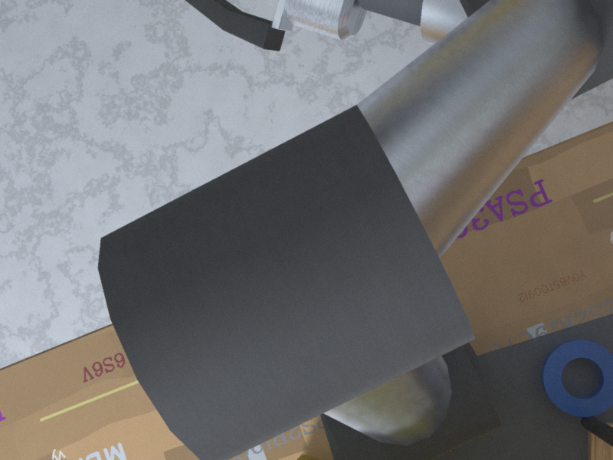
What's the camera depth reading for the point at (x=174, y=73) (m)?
1.70 metres
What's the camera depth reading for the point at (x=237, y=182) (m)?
0.26 metres
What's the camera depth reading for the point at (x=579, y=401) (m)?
0.66 metres
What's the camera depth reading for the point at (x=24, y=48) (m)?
1.75 metres
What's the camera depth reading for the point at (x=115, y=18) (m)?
1.73 metres
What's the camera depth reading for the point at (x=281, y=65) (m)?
1.67 metres
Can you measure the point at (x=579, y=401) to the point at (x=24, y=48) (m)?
1.44 metres
